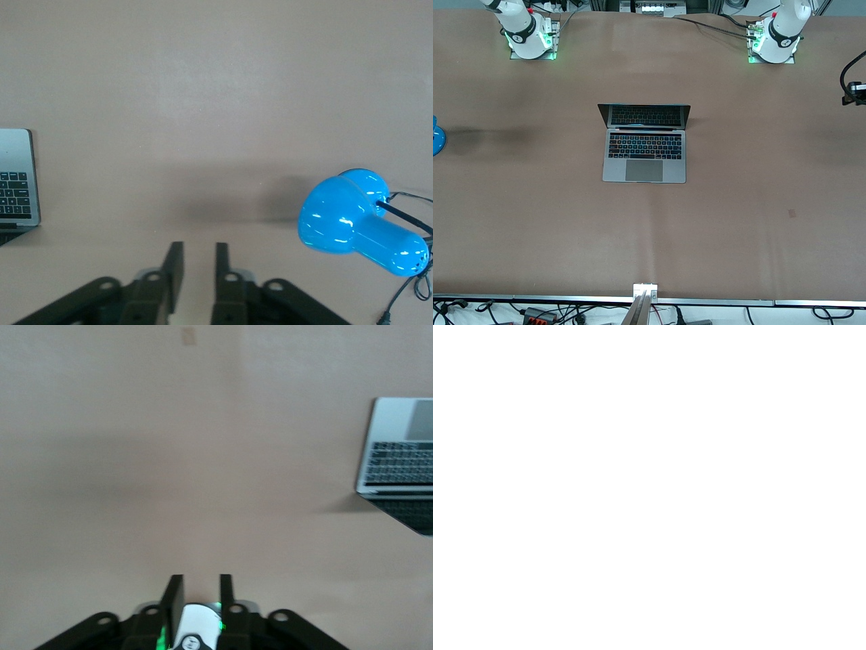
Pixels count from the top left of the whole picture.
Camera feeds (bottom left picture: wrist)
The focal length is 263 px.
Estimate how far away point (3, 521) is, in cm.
59.5
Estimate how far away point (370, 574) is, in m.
0.703
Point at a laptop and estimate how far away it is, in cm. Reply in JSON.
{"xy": [403, 464], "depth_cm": 58.6}
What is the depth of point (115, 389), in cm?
50.6
